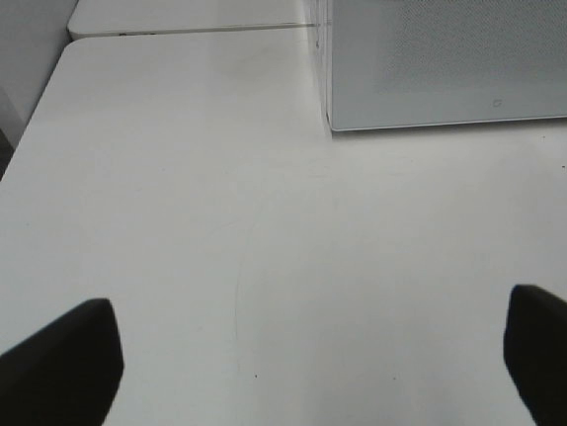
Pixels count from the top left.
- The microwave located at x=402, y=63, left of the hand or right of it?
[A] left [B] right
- B
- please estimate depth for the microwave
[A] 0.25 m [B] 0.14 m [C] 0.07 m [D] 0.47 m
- D
